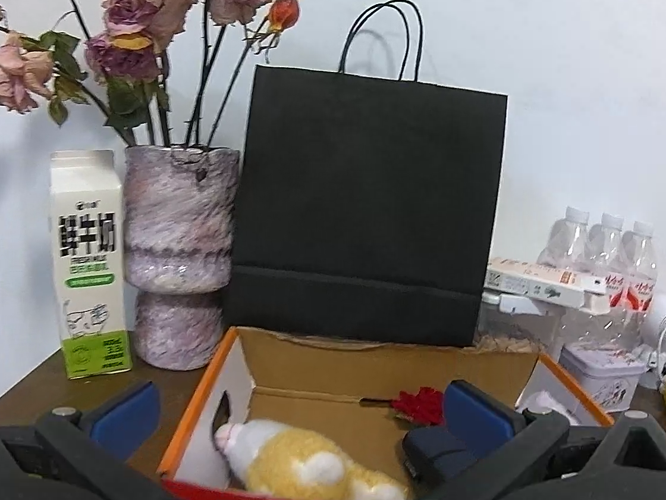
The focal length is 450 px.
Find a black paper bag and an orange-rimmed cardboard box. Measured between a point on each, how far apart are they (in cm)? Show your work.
Black paper bag: pixel (365, 204), depth ~ 41.9 cm
Orange-rimmed cardboard box: pixel (329, 387), depth ~ 44.1 cm
Offset in the image plane ~ 18.4 cm
Depth offset = 44.1 - 41.9 = 2.2 cm
Distance = sqrt(offset in the image plane**2 + depth offset**2) = sqrt(18.4**2 + 2.2**2) = 18.5 cm
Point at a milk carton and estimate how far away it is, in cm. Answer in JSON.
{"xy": [84, 183], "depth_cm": 39.1}
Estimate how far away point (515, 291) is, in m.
0.429
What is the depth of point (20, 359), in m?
0.621
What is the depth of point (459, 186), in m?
0.401
